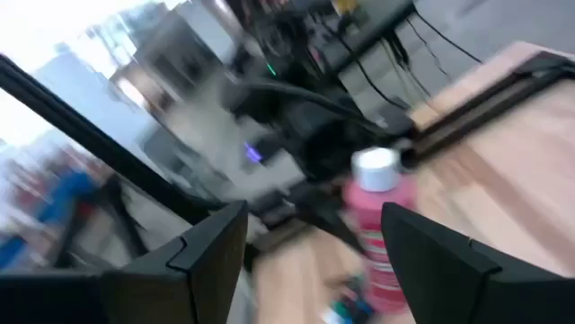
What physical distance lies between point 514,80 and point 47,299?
2.376 ft

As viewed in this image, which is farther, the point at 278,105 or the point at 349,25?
the point at 349,25

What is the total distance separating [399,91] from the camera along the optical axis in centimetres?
217.8

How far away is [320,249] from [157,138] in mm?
3012

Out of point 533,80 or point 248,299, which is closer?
point 533,80

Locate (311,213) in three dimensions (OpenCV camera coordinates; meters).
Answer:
(0.022, 0.047, 0.275)

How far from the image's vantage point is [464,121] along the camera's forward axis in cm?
58.2

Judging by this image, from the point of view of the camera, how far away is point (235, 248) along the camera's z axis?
9.0 centimetres

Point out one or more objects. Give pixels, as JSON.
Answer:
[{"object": "held bottle", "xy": [377, 235]}]

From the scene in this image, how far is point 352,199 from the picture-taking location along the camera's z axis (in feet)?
0.730

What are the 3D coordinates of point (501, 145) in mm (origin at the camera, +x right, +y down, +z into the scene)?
(374, -32, 503)

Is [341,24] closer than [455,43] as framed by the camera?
Yes

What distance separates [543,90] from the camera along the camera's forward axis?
522mm

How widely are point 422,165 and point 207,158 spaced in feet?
11.983

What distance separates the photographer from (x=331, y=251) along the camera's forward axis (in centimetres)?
59.6

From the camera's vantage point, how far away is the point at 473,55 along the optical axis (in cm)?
210.2

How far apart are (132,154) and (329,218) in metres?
0.448

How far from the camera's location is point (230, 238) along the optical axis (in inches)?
3.27
